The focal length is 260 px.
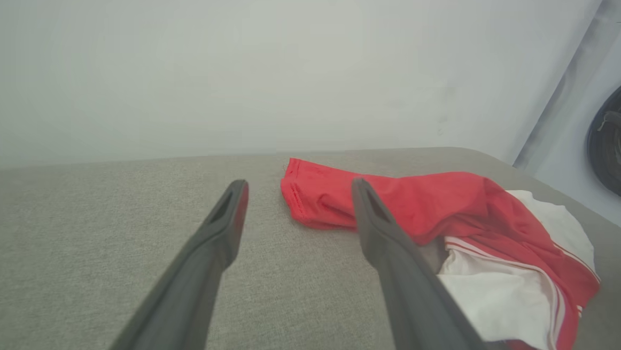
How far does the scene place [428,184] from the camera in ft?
0.921

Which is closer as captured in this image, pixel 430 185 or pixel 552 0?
pixel 430 185

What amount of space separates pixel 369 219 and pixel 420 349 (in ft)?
0.121

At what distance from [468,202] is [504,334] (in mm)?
118

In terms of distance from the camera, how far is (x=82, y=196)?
0.963 feet

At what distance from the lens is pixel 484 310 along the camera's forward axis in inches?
7.64

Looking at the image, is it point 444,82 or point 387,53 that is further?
point 444,82

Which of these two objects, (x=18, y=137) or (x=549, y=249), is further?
(x=18, y=137)

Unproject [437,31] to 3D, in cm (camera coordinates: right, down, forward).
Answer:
(32.3, -36.6, 65.0)

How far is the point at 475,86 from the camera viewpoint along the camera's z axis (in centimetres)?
79.1

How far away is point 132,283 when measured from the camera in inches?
8.21

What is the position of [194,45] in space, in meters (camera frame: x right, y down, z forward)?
(-0.217, -0.244, 0.479)

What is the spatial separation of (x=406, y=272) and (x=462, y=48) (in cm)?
83.7

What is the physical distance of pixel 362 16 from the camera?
56.6cm

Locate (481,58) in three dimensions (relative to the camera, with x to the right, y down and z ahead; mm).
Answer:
(503, -342, 747)

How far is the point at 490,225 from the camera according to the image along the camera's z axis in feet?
0.857

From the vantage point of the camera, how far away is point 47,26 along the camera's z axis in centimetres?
38.9

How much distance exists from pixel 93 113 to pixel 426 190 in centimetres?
57.7

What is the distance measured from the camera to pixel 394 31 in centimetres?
61.1

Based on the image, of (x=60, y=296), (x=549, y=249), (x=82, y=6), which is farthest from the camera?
(x=82, y=6)

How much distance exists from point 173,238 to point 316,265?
0.460ft

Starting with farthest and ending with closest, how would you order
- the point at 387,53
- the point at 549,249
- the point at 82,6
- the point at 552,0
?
the point at 552,0 → the point at 387,53 → the point at 82,6 → the point at 549,249

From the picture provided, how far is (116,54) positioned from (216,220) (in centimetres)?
52.7
